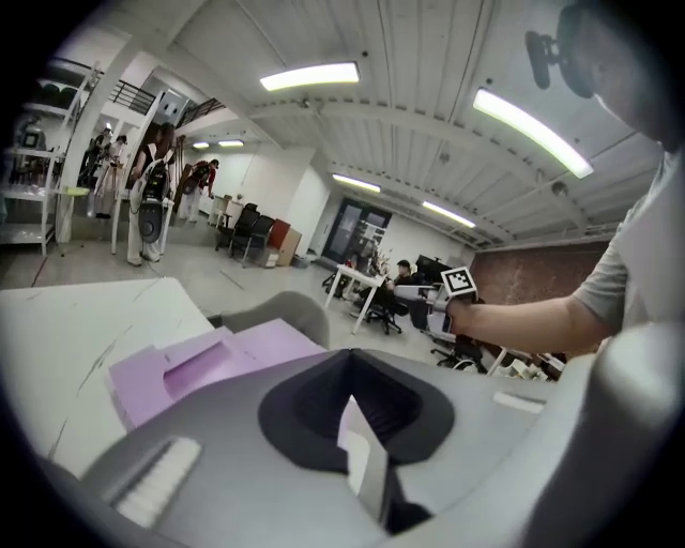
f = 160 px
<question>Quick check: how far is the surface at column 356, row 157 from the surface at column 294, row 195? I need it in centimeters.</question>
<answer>Approx. 162.3 cm</answer>
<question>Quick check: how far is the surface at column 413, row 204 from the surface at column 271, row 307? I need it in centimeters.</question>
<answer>Approx. 436.5 cm</answer>
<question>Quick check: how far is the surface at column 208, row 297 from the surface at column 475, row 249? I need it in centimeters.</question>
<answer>Approx. 616.6 cm</answer>
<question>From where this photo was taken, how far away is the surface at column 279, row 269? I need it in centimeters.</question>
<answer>Approx. 347.8 cm</answer>
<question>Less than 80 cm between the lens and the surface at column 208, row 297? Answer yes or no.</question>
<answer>No</answer>
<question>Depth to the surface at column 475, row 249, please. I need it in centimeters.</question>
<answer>Approx. 410.1 cm</answer>
